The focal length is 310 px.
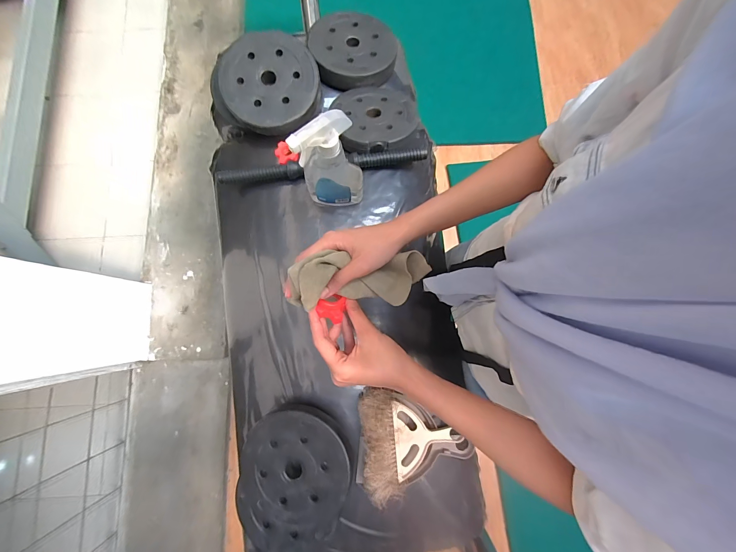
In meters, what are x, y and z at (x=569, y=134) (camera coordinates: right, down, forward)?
(0.189, -0.132, 0.290)

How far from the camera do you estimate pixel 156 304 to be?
3.808 ft

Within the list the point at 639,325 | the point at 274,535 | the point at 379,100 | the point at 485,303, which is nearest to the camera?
the point at 639,325

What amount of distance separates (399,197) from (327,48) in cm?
33.5

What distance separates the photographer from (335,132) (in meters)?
0.401

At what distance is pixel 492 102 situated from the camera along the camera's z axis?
1741 millimetres

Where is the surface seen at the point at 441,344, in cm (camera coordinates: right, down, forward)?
(14.9, 13.9, 63.4)

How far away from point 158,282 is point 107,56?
4.338 ft

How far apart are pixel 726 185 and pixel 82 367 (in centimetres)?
144.5

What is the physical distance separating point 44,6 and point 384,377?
7.237ft

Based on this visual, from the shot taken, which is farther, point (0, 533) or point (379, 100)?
point (0, 533)

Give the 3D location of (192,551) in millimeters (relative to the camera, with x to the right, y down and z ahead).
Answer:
(-607, 953, 1072)

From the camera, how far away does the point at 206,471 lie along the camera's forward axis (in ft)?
3.682

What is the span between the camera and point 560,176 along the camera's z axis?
0.720 ft

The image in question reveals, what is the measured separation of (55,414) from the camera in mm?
1452

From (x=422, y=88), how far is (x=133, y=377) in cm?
176.4

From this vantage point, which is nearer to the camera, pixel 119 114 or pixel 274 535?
pixel 274 535

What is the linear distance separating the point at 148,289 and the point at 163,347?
0.740 ft

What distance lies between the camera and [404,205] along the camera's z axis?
1.984 feet

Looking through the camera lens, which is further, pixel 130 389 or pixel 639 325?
pixel 130 389

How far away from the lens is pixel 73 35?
1.481m

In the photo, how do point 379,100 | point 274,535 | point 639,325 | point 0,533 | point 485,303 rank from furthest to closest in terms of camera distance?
1. point 0,533
2. point 379,100
3. point 274,535
4. point 485,303
5. point 639,325

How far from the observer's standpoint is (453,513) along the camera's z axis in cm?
58.0
